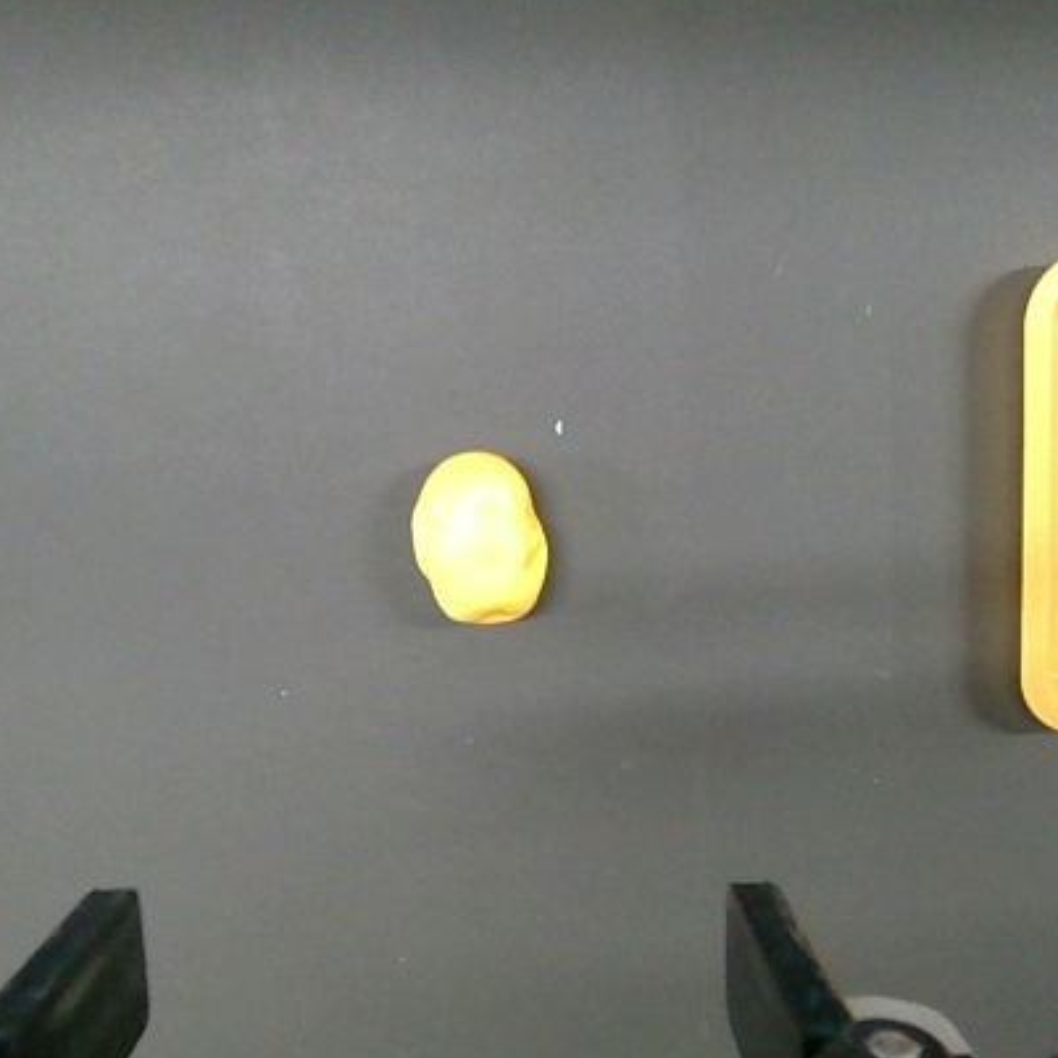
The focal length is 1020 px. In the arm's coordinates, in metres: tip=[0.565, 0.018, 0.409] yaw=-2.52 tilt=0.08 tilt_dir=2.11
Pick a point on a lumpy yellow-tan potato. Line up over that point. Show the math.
Lumpy yellow-tan potato: pixel (480, 543)
Going straight down, the gripper lands at: (487, 568)
Error right in the image ≈ -0.004 m
Error up in the image ≈ 0.013 m
Image right, in the arm's axes = (cos(yaw), sin(yaw)) = (cos(-2.52), sin(-2.52)) = (-0.813, -0.582)
Image up, in the arm's axes = (-sin(yaw), cos(yaw)) = (0.582, -0.813)
Move = error right × image right + error up × image up = -0.004 × (-0.813, -0.582) + 0.013 × (0.582, -0.813) = (0.011, -0.008) m
Target = tip + move = (0.565, 0.018) + (0.011, -0.008) = (0.576, 0.010) m
Distance to move = √(0.011² + (-0.008)²) = 0.014 m
Lined up before the move (within 0.02 m)? 0.014 < 0.02, so yes
